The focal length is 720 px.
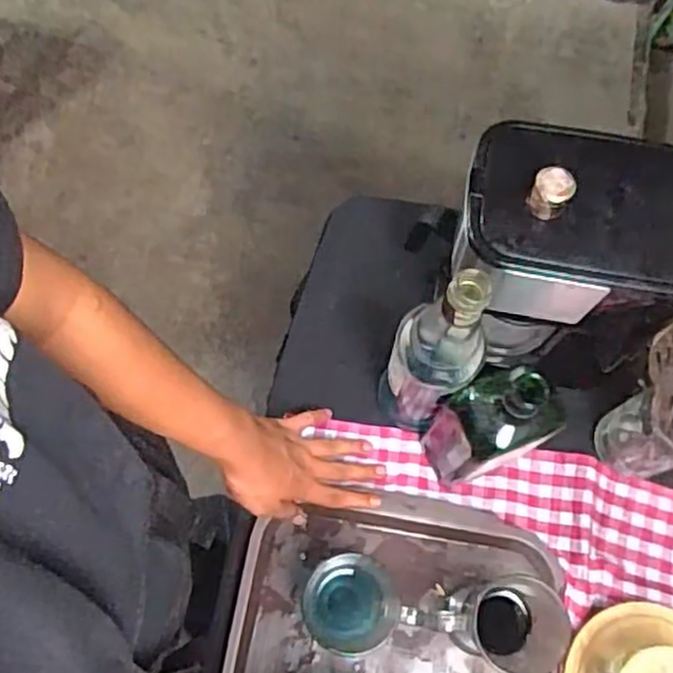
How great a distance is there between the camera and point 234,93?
177.7cm

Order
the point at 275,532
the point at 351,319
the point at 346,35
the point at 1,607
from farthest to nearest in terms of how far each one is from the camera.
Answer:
1. the point at 346,35
2. the point at 351,319
3. the point at 275,532
4. the point at 1,607

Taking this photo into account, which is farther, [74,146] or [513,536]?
[74,146]

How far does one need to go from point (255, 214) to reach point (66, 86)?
54.2 cm

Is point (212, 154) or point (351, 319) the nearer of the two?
point (351, 319)

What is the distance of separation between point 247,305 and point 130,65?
2.280 ft

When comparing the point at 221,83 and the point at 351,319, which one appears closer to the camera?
the point at 351,319

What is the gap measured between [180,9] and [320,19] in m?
0.35

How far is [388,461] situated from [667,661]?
0.984 ft

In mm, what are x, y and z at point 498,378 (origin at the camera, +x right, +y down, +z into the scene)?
(135, 35, 601)

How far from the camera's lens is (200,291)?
156.7cm

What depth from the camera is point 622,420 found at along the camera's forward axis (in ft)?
2.43

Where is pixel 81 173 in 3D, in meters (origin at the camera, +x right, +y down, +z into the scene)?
(-0.580, -0.371, 1.640)

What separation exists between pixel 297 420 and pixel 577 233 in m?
0.32

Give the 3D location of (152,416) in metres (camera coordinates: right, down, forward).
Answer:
(-0.137, 0.060, 0.536)

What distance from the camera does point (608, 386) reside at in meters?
0.77

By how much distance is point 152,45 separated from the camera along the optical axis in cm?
178.3

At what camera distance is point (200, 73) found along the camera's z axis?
177.6 cm

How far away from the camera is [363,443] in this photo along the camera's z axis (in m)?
0.75

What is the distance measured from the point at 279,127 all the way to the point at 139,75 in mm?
354

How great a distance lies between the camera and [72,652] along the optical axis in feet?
1.10

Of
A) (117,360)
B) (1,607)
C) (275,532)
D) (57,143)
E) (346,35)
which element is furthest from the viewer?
(346,35)

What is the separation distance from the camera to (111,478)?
1.276 ft
